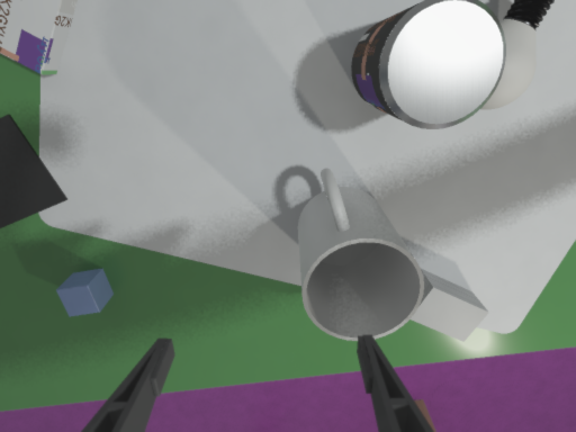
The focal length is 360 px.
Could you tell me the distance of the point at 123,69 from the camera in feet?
1.023

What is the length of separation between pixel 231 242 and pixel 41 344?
0.269 meters

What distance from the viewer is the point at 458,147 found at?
0.339 m

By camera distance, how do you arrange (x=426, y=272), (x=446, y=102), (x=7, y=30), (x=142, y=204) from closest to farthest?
(x=446, y=102), (x=7, y=30), (x=142, y=204), (x=426, y=272)

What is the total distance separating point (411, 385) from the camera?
1.643 metres

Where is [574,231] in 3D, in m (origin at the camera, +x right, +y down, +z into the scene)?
(0.295, 0.016, 0.373)

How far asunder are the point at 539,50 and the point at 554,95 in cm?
4.3

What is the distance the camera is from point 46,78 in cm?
31.4

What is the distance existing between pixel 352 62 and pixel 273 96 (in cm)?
7.2

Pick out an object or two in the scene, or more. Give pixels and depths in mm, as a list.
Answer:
- can [431,62]: 209 mm
- tile [23,177]: 346 mm
- cube [84,293]: 361 mm
- block [449,307]: 365 mm
- mug [358,271]: 365 mm
- bulb [519,50]: 258 mm

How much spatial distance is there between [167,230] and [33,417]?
196.7cm

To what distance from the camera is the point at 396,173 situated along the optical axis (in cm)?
34.9

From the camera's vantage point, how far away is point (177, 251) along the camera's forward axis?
14.96 inches

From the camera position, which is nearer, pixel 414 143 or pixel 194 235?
pixel 414 143

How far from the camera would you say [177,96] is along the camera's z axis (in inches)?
12.62

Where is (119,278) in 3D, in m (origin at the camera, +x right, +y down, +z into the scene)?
(-0.183, 0.068, 0.393)

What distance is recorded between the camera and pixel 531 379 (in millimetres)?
1633

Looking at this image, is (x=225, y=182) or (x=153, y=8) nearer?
(x=153, y=8)
